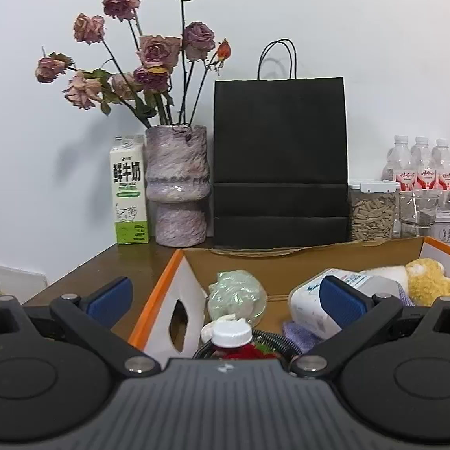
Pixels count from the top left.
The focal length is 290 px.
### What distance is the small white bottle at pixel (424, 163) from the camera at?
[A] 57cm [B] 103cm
[A]

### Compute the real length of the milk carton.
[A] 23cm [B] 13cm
[A]

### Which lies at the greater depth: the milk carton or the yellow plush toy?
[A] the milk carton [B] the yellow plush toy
[A]

